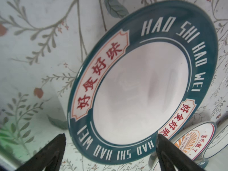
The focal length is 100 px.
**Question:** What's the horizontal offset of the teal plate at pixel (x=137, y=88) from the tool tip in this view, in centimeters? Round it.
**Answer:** Seen from the wrist camera, the teal plate at pixel (x=137, y=88) is offset from the fingertips by 3 cm right.

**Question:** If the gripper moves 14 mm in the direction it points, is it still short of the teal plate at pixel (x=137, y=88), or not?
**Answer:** Yep.

